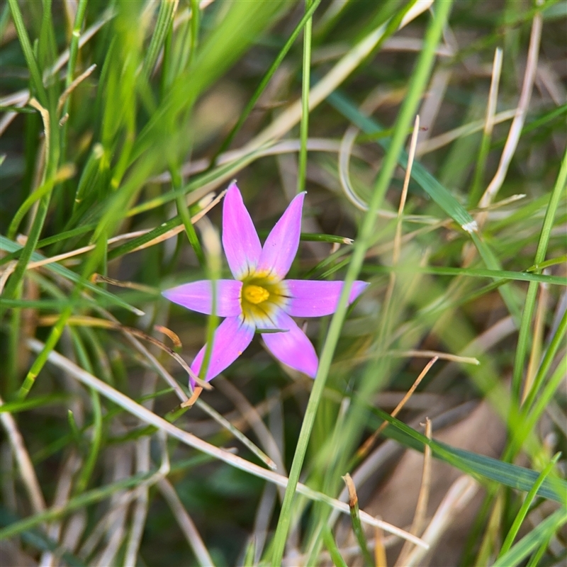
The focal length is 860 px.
### What's the depth to the flower petal at column 239, row 235? Reply in plain English.
8.5 cm or so.

### Depth of the dry grass straw at column 197, row 441 from the viewer? Reply in plain English.
I'd say 9.0 cm.

### distance camera the yellow flower center at column 262, row 298
Reply in plain English.
I'd say 9.2 cm.

### What is the depth value of the green grass blade at column 416, row 168? Reply in plain English.
9.6 cm, roughly.

### how far away is the star-shaped bloom at column 261, row 292 from the camera in this shot
Reply in plain English.
Maybe 9.2 cm.

### What is the distance between the camera and the point at column 71, row 465? Reply in plain English.
Depth: 10.3 cm.

